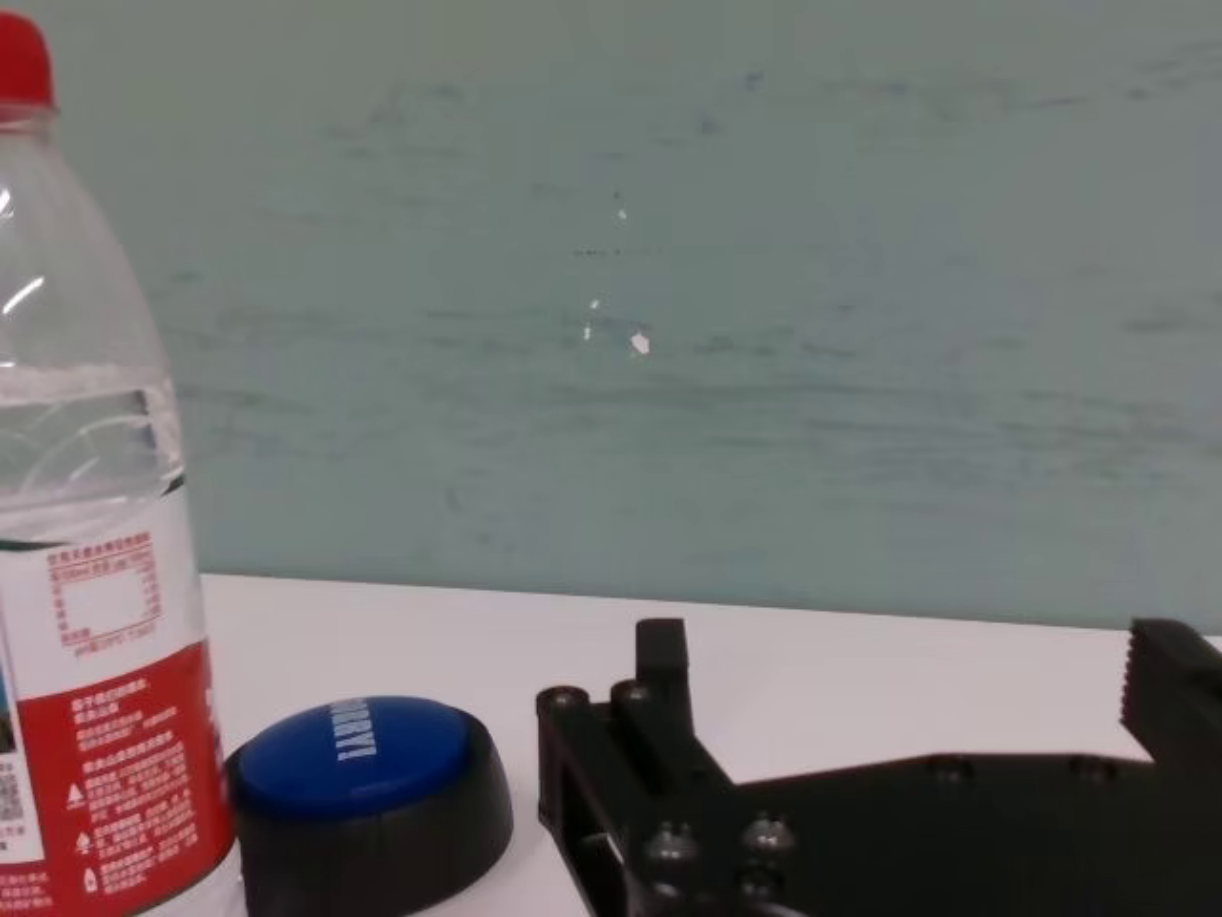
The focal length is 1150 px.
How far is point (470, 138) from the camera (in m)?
0.530
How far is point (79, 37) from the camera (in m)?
0.584
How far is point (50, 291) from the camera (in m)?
0.238
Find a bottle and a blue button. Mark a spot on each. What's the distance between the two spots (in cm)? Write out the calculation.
Bottle: pixel (117, 830), depth ≈ 24.7 cm
Blue button: pixel (367, 755), depth ≈ 32.0 cm
Difference across the image ≈ 3.6 cm
Depth difference = 32.0 - 24.7 = 7.3 cm
Straight-line distance = sqrt(difference across the image^2 + depth difference^2) = sqrt(3.6^2 + 7.3^2) = 8.1 cm
